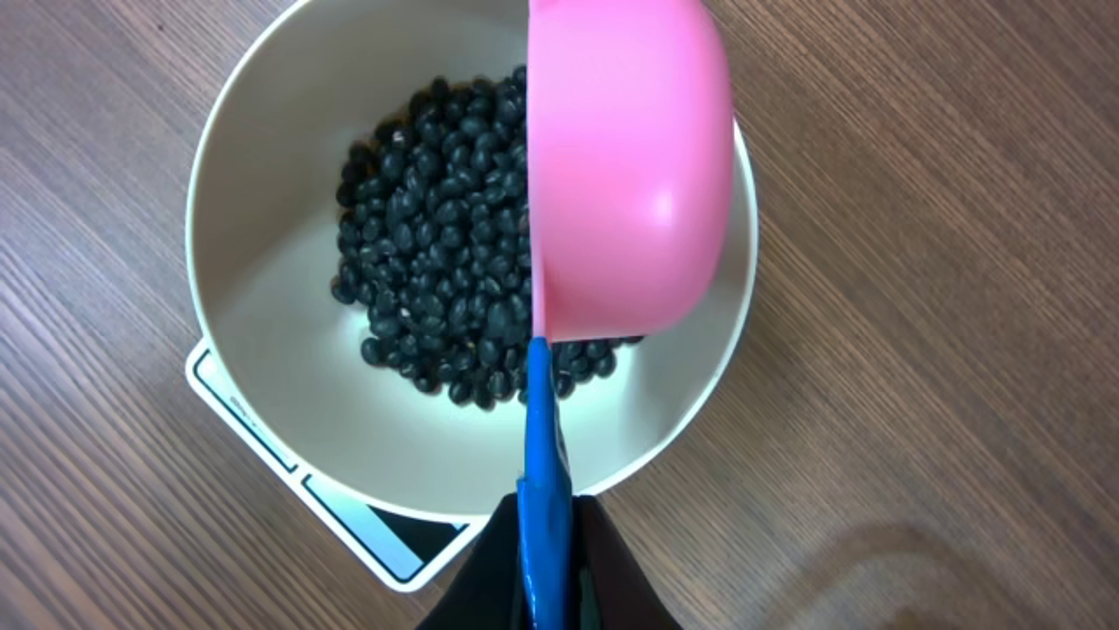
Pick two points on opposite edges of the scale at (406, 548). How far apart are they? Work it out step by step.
Real span ≈ 13.1 cm
Edges: (212, 409), (449, 561)
Span in the image = √((449 - 212)² + (561 - 409)²) = 282 px
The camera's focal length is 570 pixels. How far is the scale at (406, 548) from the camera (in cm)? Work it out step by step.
Distance from the camera = focal length · real span / span in the image = 570 · 13.1 / 282 = 26.5 cm
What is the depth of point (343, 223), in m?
0.216
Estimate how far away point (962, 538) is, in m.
0.257
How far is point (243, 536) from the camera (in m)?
0.281
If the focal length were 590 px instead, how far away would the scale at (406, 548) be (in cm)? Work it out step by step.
Distance from the camera = focal length · real span / span in the image = 590 · 13.1 / 282 = 27.4 cm
